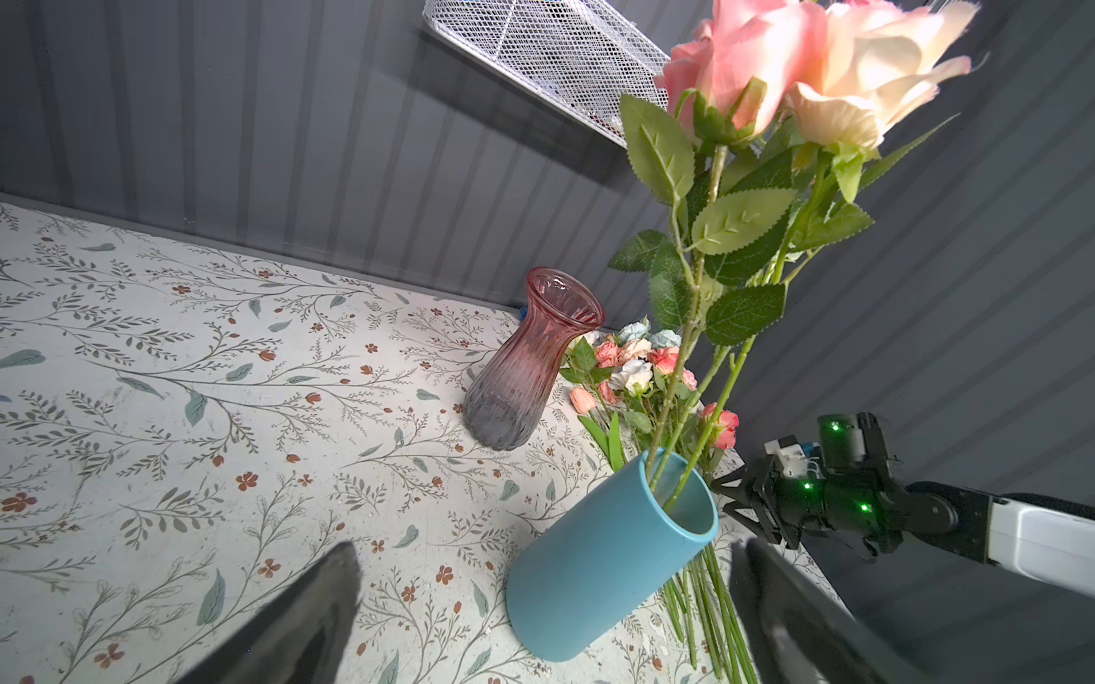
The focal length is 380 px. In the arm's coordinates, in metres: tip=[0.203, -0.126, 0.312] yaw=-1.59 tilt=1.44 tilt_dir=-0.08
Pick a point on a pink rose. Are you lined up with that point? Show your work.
Pink rose: at (762, 39)
Spot straight below the gripper: below the image
Offset right in the image ≈ 0.041 m
Offset up in the image ≈ 0.160 m
Image right, in the arm's axes = (cos(yaw), sin(yaw)) = (cos(-1.59), sin(-1.59)) = (-0.019, -1.000)
Image up, in the arm's axes = (-sin(yaw), cos(yaw)) = (1.000, -0.019)
Move = offset right × image right + offset up × image up = 0.041 × (-0.019, -1.000) + 0.160 × (1.000, -0.019) = (0.159, -0.044) m
New position = tip + move = (0.203, -0.126) + (0.159, -0.044) = (0.362, -0.170) m
Distance to move = √(0.159² + (-0.044)²) = 0.165 m
Lined up (within 0.02 m)? 0.165 ≥ 0.02, so no
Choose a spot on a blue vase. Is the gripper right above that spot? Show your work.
Blue vase: at (613, 549)
Spot straight below the gripper: below the image
Offset right in the image ≈ 0.128 m
Offset up in the image ≈ 0.102 m
Image right, in the arm's axes = (cos(yaw), sin(yaw)) = (cos(-1.59), sin(-1.59)) = (-0.019, -1.000)
Image up, in the arm's axes = (-sin(yaw), cos(yaw)) = (1.000, -0.019)
Move = offset right × image right + offset up × image up = 0.128 × (-0.019, -1.000) + 0.102 × (1.000, -0.019) = (0.100, -0.130) m
New position = tip + move = (0.203, -0.126) + (0.100, -0.130) = (0.303, -0.256) m
Distance to move = √(0.100² + (-0.130)²) = 0.164 m
Lined up (within 0.02 m)? 0.164 ≥ 0.02, so no
